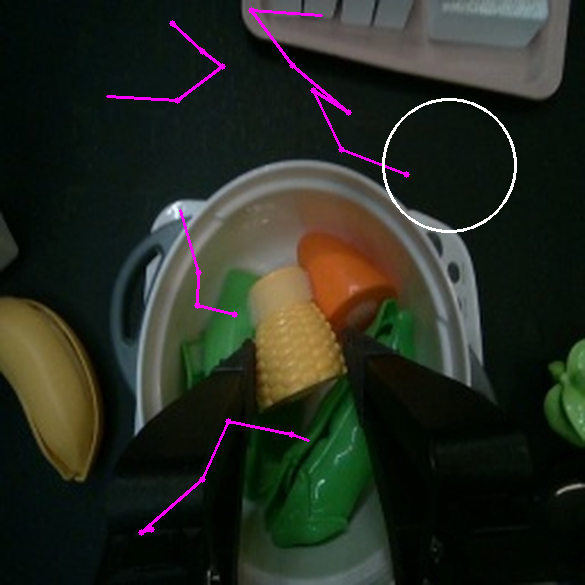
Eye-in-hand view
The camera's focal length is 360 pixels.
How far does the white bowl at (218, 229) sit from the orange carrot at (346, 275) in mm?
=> 57
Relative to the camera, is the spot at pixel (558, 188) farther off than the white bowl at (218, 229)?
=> Yes
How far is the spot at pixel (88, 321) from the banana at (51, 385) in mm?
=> 40
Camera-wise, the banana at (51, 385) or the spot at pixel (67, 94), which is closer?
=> banana at (51, 385)
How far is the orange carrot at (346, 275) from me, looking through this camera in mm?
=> 157
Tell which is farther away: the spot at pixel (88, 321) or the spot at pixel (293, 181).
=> spot at pixel (88, 321)
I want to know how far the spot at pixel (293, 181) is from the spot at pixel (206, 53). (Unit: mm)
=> 147
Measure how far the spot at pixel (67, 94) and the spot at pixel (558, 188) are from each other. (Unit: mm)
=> 331
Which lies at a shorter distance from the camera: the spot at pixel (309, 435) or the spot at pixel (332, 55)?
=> spot at pixel (309, 435)
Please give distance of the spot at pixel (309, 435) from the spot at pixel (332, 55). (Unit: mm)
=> 188
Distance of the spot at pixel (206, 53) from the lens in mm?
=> 243
